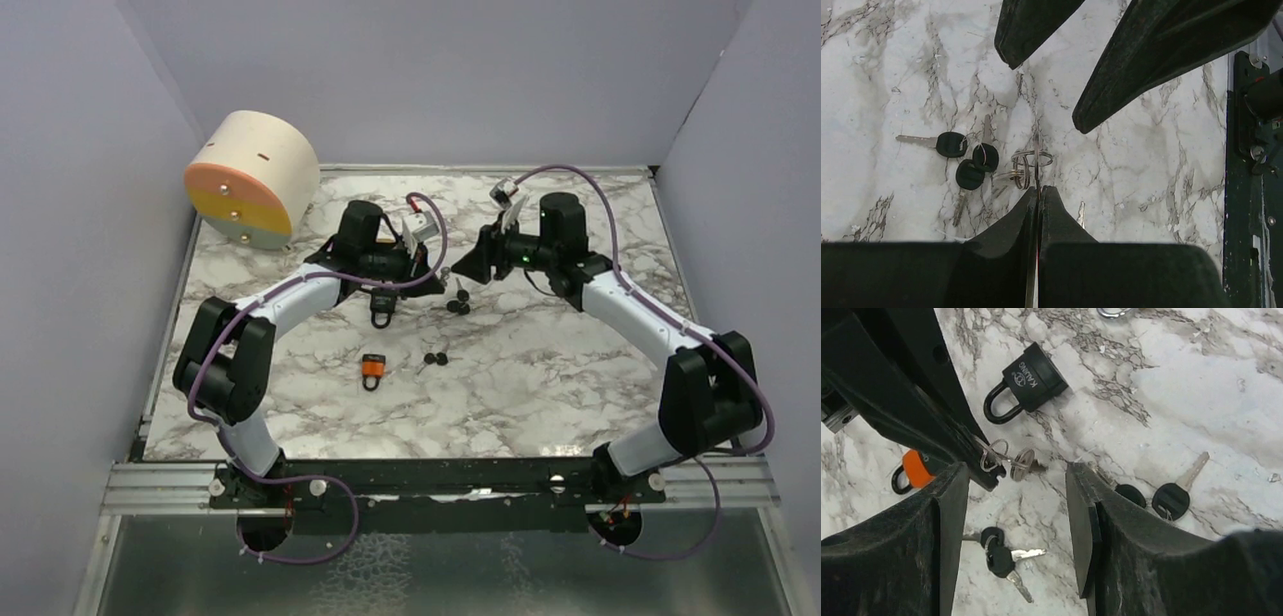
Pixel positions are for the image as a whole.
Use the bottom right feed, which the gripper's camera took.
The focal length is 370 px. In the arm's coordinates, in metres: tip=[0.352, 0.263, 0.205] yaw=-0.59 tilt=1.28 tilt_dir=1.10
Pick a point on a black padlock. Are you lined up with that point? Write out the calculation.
Black padlock: at (1028, 382)
Where the gripper would land if lowered straight down: (1106, 518)
Offset right in the image: about -0.058 m
Offset up in the image: about 0.128 m
Image right, in the arm's axes = (cos(yaw), sin(yaw)) = (cos(-0.59), sin(-0.59)) = (0.831, -0.556)
Image up, in the arm's axes = (-sin(yaw), cos(yaw)) = (0.556, 0.831)
Move = offset right * image right + offset up * image up = -0.058 * (0.831, -0.556) + 0.128 * (0.556, 0.831) = (0.023, 0.139) m
Goal = tip + move = (0.352, 0.263) + (0.023, 0.139) = (0.375, 0.402) m
Distance to move = sqrt(0.023^2 + 0.139^2) = 0.141 m
Lined up (within 0.02 m)? 0.141 >= 0.02, so no
